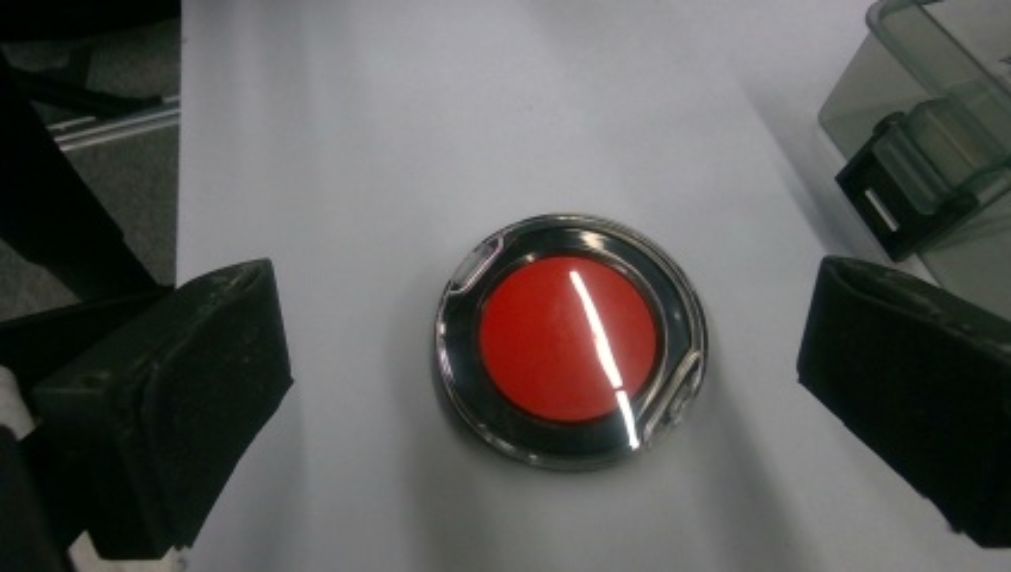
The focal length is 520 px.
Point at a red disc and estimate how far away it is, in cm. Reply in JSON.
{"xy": [566, 334], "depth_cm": 11.9}
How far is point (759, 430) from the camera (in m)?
0.113
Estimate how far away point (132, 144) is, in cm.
109.4
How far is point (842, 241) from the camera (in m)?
0.134
